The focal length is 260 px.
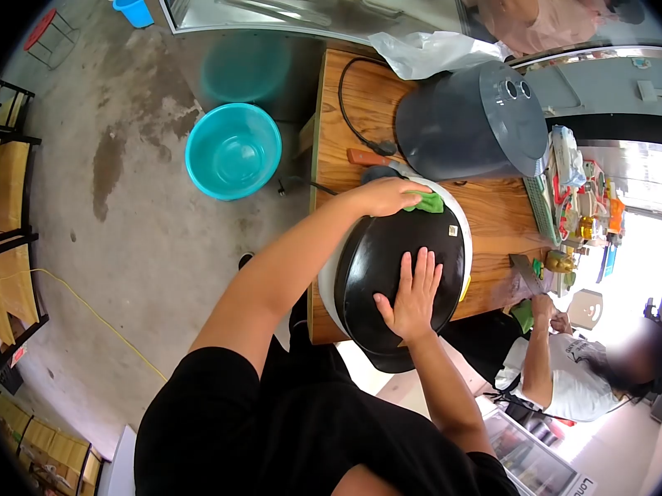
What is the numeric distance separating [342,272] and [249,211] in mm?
862

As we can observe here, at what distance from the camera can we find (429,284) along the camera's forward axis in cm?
42.9

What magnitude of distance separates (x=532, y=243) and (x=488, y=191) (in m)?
0.369

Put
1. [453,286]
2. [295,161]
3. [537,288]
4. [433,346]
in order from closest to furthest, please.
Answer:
[433,346] < [453,286] < [537,288] < [295,161]

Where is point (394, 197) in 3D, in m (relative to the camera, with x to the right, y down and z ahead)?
(0.092, -0.075, 0.362)

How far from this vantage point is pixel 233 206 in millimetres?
1105

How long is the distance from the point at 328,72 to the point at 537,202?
31.64 inches

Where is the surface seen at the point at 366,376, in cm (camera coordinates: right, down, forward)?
(16.6, 61.8, 109.9)

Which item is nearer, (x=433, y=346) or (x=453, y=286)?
(x=433, y=346)

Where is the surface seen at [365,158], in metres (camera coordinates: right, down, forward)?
(0.069, -0.186, 0.500)

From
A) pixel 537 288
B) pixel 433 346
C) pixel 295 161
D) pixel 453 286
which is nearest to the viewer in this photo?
pixel 433 346

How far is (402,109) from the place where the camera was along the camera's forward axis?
49.9 cm

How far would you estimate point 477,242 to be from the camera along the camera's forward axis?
0.679 metres

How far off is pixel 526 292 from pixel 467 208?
55.4 cm

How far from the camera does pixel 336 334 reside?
0.556 m

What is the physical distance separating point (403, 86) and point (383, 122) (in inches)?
4.86

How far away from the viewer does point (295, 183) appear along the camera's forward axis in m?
1.171

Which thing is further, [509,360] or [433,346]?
[509,360]

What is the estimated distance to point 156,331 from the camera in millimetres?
1224

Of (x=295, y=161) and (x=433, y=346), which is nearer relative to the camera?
(x=433, y=346)

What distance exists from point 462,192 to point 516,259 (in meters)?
0.374

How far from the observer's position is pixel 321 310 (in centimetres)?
55.0

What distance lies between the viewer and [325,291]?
0.506 metres
